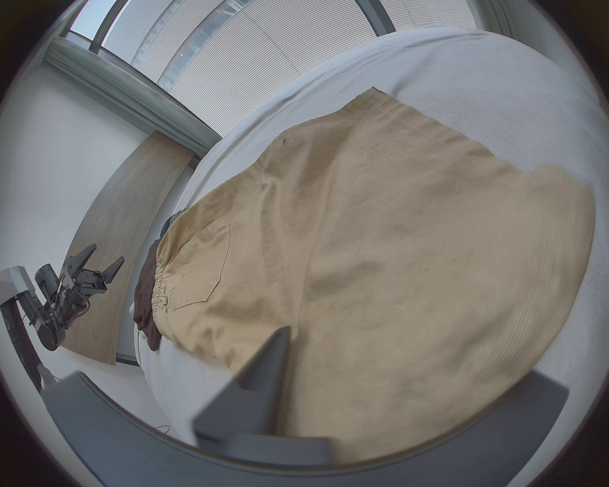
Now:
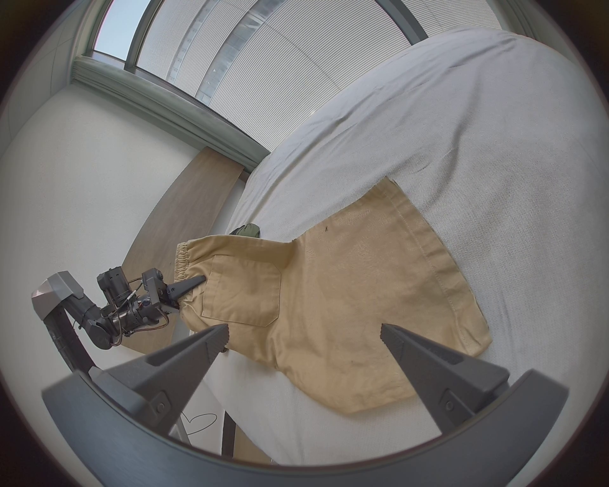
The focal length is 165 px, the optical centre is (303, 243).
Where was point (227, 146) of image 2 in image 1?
[178, 131]
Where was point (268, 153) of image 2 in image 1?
[220, 138]
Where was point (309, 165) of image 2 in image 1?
[248, 143]
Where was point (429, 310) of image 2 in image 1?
[350, 287]
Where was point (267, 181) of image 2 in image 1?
[212, 165]
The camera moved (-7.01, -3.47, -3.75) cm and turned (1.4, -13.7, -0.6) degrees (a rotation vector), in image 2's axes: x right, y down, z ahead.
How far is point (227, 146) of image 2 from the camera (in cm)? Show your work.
In image 1: (178, 131)
Lens distortion: too large to triangulate
Estimated depth ≈ 114.8 cm
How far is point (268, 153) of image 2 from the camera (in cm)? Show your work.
In image 1: (220, 138)
Lens distortion: too large to triangulate
Estimated depth ≈ 124.0 cm
